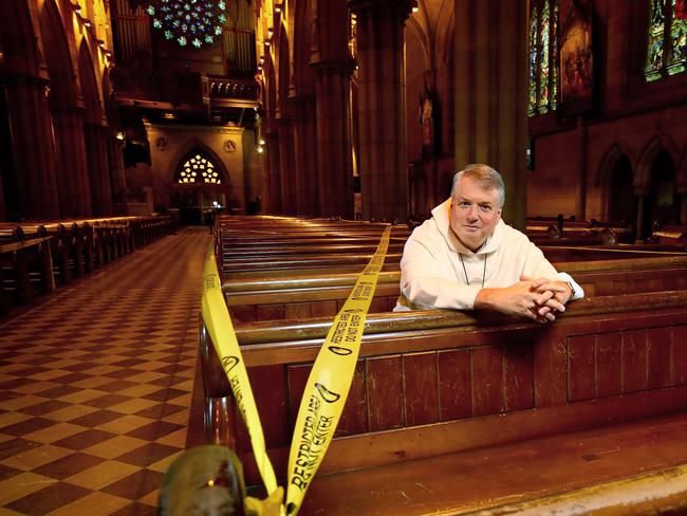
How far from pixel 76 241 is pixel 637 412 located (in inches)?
433

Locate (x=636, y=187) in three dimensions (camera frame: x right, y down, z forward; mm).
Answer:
(8911, -2135, 13398)

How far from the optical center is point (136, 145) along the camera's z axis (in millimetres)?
37125

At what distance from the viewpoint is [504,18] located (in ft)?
22.5

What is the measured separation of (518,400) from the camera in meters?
1.82

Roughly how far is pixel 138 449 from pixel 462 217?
2.50 meters

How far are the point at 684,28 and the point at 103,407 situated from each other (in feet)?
50.9

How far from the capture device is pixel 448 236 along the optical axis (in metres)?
2.16

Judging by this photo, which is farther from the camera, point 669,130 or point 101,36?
point 101,36

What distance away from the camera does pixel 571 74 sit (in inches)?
577

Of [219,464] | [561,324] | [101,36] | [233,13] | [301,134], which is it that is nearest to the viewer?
[219,464]

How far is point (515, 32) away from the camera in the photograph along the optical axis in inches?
272

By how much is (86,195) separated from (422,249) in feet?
79.1

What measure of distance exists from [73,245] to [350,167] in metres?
8.49

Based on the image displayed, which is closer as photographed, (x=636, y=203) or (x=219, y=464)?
(x=219, y=464)

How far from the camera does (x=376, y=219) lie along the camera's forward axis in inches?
458

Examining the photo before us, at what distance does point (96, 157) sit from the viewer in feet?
83.0

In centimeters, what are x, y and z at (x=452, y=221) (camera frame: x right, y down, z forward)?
(53, -18, 213)

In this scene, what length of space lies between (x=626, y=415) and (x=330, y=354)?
1.37 m

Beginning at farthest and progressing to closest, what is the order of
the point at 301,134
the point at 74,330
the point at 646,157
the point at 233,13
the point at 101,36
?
the point at 233,13 → the point at 101,36 → the point at 301,134 → the point at 646,157 → the point at 74,330

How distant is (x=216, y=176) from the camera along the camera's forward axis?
39.9m

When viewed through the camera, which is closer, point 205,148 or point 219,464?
point 219,464

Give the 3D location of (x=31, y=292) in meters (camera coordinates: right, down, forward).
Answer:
(-5.33, 0.59, 7.52)
